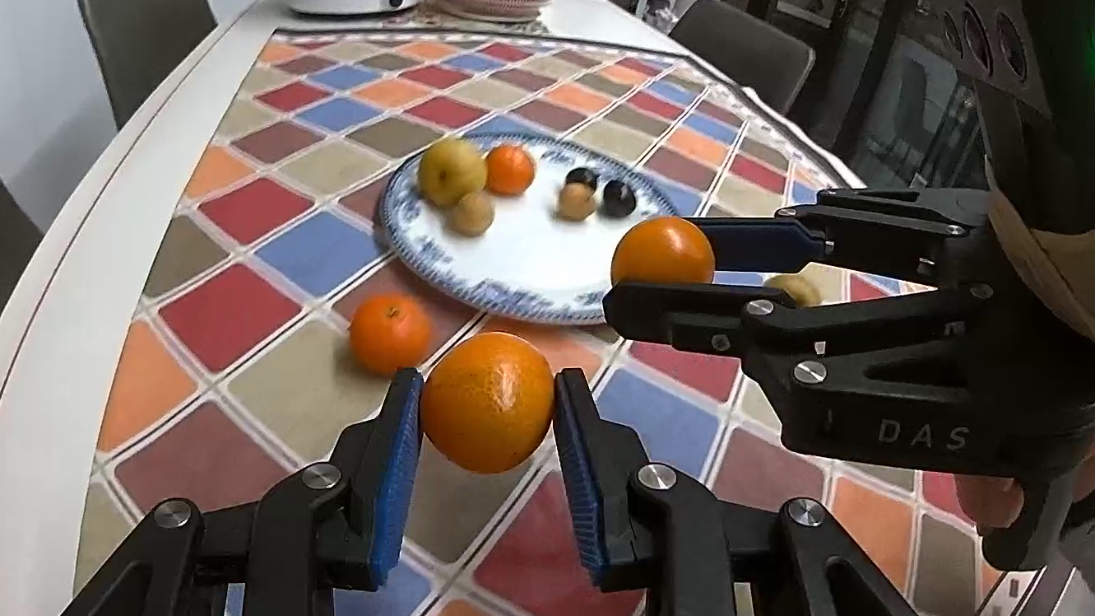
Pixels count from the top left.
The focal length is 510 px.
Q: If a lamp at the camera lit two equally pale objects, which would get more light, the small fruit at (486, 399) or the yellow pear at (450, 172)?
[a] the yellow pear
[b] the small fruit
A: b
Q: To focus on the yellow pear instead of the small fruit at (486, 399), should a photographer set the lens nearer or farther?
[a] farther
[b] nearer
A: a
